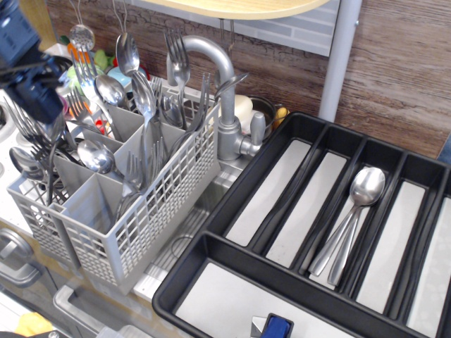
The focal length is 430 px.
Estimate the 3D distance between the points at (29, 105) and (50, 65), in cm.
7.1
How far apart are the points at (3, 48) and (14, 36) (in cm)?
1.7
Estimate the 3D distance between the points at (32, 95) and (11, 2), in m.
0.079
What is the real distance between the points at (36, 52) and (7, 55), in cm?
2.4
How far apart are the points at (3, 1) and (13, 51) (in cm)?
4.0
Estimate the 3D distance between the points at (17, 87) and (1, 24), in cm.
6.3
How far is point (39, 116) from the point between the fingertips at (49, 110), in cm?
1.1
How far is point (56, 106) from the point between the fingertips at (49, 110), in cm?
1.3
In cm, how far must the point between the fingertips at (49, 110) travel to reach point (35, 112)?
1.4
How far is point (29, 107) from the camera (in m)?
0.415
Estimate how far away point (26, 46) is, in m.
0.381
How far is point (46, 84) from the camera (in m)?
0.387
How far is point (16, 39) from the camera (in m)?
0.371
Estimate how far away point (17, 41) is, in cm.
37.3
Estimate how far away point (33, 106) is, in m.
0.419
